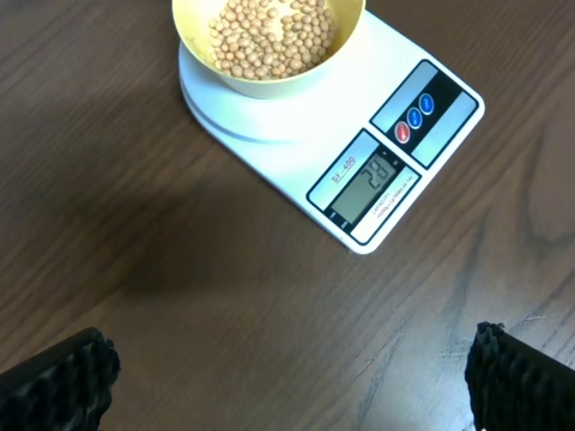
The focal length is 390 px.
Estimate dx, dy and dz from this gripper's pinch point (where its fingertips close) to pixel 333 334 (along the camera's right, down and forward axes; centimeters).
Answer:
(3.2, 5.1, 18.0)

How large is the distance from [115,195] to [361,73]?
0.21 metres

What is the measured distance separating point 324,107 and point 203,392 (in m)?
0.22

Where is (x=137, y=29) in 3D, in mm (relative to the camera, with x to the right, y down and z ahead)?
(-129, -160, 335)

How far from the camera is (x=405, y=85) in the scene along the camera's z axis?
0.29 m

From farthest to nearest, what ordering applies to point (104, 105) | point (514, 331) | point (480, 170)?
point (104, 105) → point (480, 170) → point (514, 331)

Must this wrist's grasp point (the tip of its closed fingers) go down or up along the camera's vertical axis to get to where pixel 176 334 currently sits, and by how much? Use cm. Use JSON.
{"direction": "down", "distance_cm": 5.2}

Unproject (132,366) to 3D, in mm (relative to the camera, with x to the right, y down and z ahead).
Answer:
(-111, 109, 279)

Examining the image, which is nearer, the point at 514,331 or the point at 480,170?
the point at 514,331

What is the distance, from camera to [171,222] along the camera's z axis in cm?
29.8

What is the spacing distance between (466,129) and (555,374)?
0.25 meters

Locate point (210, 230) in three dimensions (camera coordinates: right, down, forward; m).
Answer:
(-0.058, 0.011, 0.295)

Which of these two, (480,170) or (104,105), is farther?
(104,105)

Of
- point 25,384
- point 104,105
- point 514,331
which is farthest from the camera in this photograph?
point 104,105

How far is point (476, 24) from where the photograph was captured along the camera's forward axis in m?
0.32

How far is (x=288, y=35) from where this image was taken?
27.4 cm

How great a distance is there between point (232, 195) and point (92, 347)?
212mm

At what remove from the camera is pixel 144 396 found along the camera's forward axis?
27.4cm

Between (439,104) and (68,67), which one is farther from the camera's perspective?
(68,67)

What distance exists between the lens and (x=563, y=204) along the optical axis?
0.28m

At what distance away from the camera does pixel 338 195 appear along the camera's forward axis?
275 mm

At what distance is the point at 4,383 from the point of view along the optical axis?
6.8 cm

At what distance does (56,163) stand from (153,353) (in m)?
0.17

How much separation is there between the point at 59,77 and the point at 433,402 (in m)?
0.39

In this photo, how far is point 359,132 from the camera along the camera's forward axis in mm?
280

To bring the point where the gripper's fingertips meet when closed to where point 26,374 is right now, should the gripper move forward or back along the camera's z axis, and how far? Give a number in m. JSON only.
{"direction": "back", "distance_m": 0.024}

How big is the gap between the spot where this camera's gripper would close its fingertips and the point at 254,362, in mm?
194
